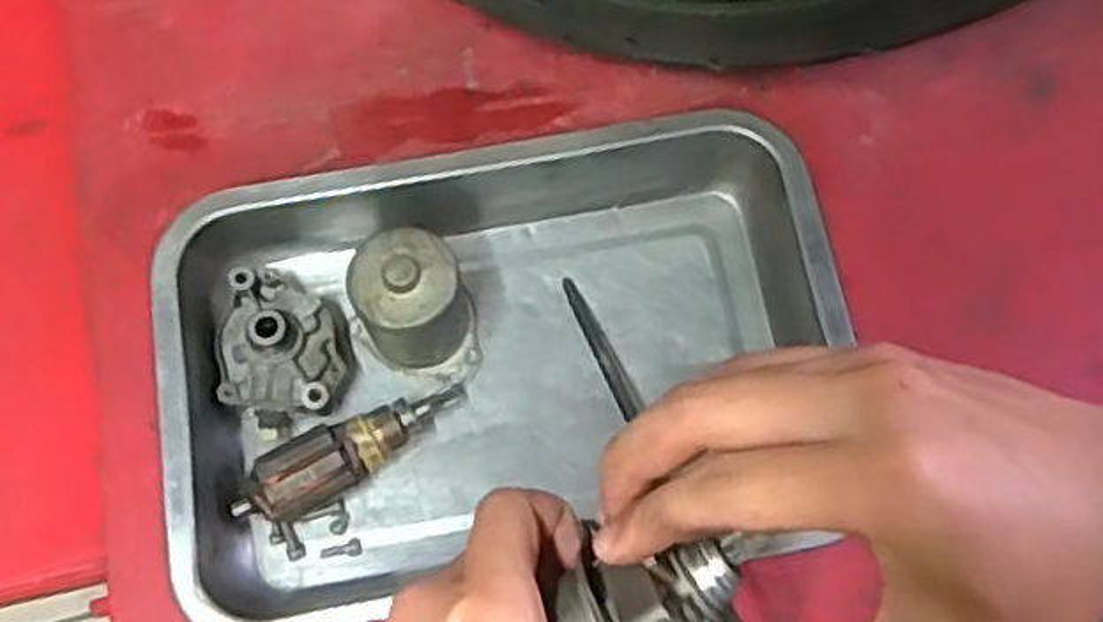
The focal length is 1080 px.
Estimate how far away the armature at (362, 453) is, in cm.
49.9
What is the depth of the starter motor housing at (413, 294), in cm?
50.3
